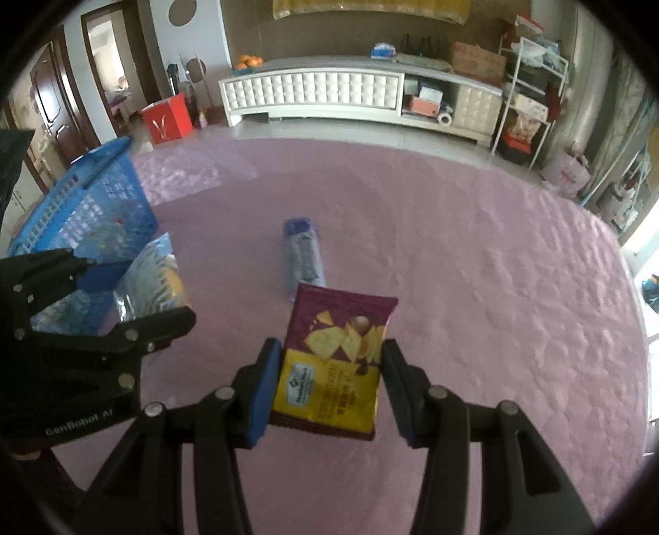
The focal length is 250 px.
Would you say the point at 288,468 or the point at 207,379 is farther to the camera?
the point at 207,379

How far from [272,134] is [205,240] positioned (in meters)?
1.321

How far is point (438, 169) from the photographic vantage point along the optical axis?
300mm

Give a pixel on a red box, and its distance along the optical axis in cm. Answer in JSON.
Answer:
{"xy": [167, 119], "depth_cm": 128.7}

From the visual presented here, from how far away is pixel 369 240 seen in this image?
9.29 inches

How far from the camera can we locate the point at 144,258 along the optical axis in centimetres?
13.5

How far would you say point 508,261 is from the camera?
217 mm

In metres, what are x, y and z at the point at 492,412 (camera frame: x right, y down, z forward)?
(0.056, 0.046, 0.065)

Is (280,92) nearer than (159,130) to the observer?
Yes

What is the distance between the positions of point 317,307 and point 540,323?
0.713 ft

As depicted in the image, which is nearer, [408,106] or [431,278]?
[431,278]

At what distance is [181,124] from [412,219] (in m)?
1.978

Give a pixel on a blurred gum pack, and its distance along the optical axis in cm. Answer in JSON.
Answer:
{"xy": [303, 255], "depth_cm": 20.8}

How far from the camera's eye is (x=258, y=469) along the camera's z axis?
13.5 cm

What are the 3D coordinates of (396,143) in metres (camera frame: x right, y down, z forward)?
(0.344, -0.710, 1.149)

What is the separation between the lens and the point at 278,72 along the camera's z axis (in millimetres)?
1058

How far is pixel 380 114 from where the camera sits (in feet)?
3.923

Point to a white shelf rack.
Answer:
(531, 95)

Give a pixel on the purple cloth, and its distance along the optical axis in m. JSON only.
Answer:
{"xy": [474, 268], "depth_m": 0.215}

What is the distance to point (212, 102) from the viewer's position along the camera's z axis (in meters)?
1.502

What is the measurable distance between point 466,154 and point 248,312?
4.620ft

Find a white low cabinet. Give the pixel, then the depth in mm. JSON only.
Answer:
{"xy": [350, 97], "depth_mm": 1150}

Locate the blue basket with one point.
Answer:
(82, 210)
